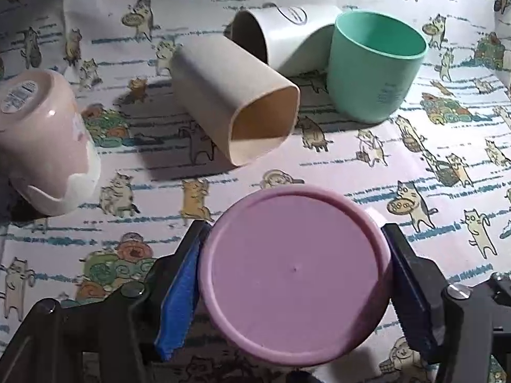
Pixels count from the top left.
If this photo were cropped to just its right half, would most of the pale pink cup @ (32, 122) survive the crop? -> No.
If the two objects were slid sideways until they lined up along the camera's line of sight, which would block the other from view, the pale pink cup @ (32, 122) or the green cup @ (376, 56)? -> The pale pink cup.
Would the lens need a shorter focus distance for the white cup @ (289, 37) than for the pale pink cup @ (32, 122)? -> No.
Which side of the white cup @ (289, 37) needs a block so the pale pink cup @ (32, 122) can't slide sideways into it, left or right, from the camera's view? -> Left.
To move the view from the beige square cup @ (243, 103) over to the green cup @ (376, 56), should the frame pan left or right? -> Right.
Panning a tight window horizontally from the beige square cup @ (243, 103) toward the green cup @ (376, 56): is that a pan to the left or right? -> Right.
